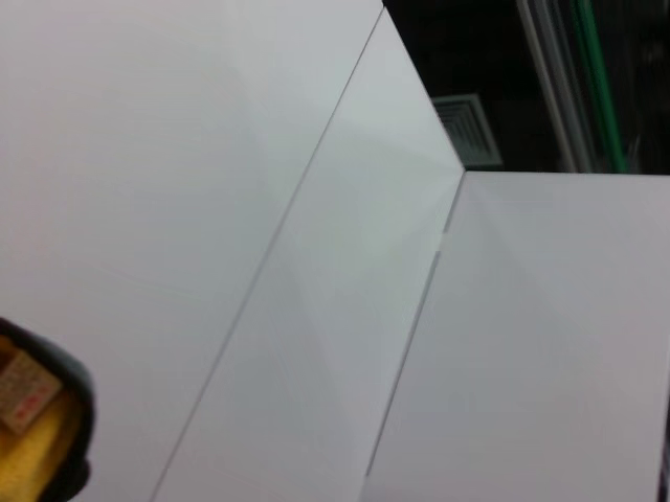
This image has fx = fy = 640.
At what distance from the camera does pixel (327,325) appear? 91 centimeters
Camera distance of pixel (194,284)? 70 centimeters
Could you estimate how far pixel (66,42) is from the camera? 56 centimeters
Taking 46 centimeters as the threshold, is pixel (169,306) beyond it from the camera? yes
